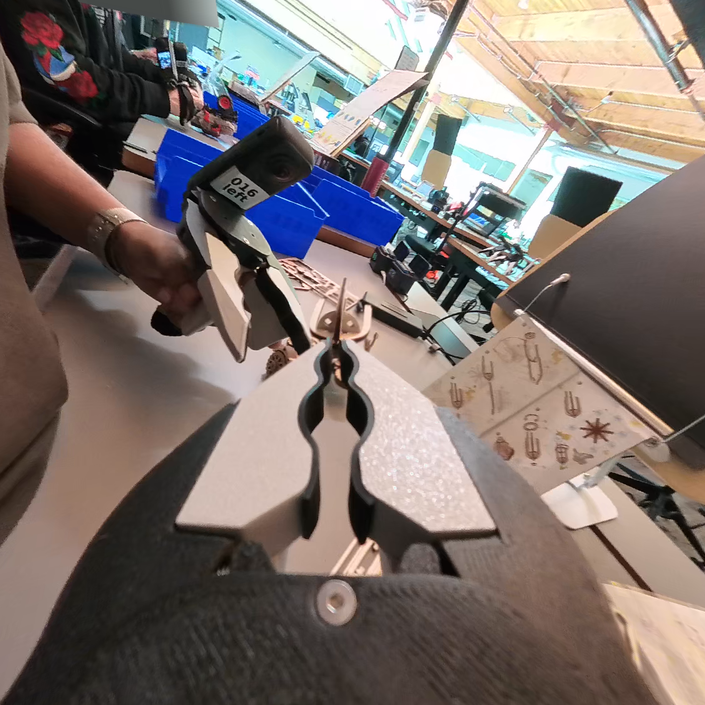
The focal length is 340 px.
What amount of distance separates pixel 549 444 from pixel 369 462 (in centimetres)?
36.2

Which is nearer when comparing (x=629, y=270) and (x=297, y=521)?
(x=297, y=521)

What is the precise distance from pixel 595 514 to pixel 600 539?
0.040 metres

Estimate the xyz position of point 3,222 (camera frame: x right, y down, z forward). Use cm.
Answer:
(-23.3, -8.5, 21.8)

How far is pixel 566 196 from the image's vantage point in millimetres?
1785

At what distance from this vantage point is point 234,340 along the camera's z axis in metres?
0.207

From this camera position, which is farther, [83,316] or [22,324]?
[83,316]

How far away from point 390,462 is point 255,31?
6.614 meters

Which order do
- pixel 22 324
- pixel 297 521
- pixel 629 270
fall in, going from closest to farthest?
pixel 297 521
pixel 22 324
pixel 629 270

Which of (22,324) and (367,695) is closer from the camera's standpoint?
(367,695)

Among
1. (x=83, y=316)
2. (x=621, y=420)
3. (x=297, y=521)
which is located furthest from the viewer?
(x=621, y=420)

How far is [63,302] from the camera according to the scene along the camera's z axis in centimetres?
31.4

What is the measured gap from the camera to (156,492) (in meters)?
0.067

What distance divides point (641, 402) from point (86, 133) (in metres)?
1.325

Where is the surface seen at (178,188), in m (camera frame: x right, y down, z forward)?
(-0.281, -0.259, 0.543)

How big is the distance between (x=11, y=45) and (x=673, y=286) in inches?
50.61

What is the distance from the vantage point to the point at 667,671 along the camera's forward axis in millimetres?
293

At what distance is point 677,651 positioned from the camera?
1.043ft

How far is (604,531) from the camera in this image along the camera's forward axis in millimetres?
425

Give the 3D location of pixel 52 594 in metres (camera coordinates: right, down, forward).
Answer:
(-0.152, 0.123, 0.155)

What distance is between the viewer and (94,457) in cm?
21.6

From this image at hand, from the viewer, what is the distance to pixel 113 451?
0.225 m

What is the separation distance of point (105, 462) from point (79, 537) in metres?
0.051
